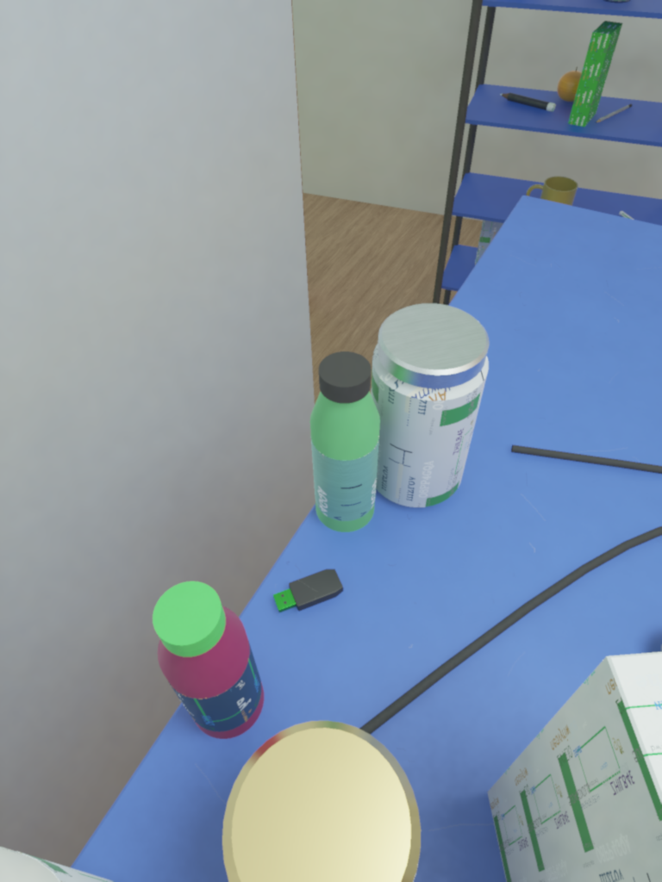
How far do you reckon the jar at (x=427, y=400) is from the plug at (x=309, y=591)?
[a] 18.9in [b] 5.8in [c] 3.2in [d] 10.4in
[b] 5.8in
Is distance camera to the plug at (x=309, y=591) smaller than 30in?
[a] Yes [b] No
[a] Yes
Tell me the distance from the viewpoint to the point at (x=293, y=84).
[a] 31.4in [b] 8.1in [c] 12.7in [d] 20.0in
[a] 31.4in
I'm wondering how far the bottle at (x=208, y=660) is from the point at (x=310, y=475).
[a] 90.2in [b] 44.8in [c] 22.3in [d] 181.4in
[b] 44.8in
